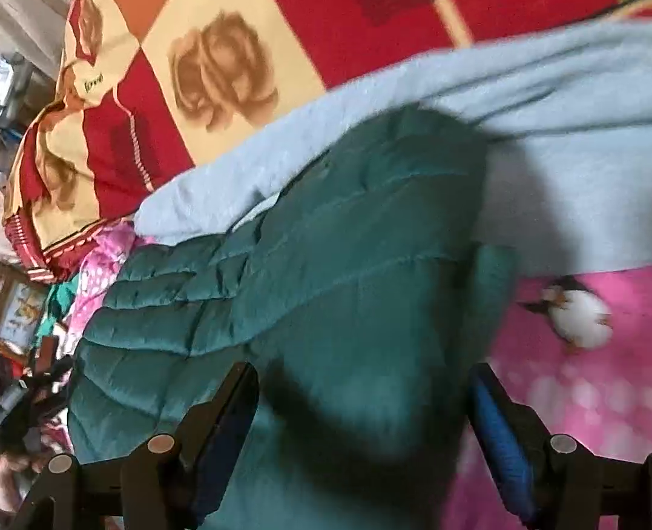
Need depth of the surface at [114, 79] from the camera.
53.5 centimetres.
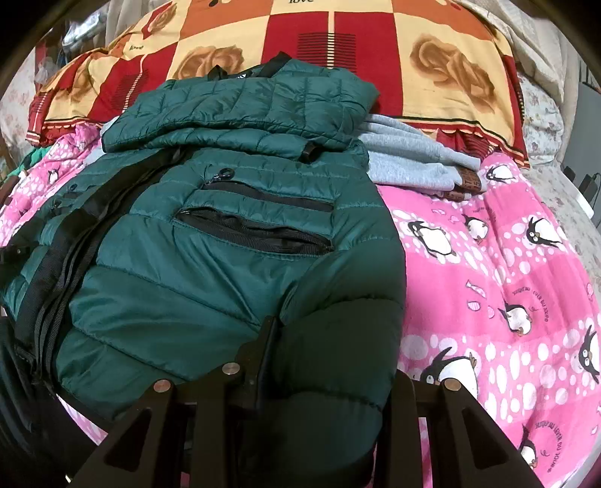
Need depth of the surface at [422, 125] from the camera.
31.5 centimetres.
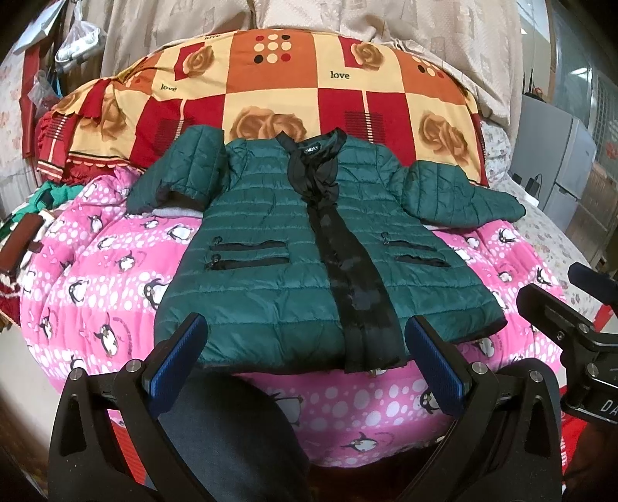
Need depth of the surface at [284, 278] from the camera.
27.3 centimetres.
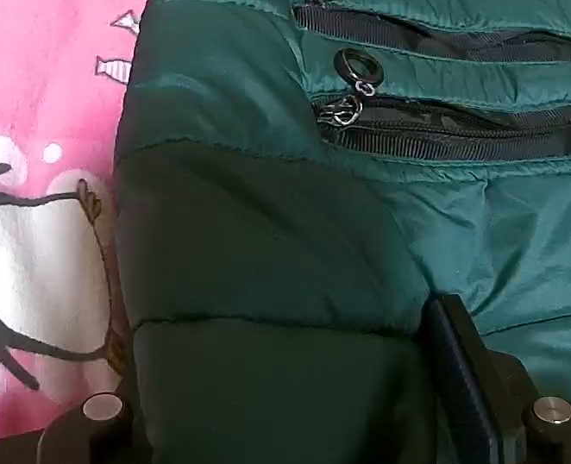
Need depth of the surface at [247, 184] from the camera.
10.3 centimetres.
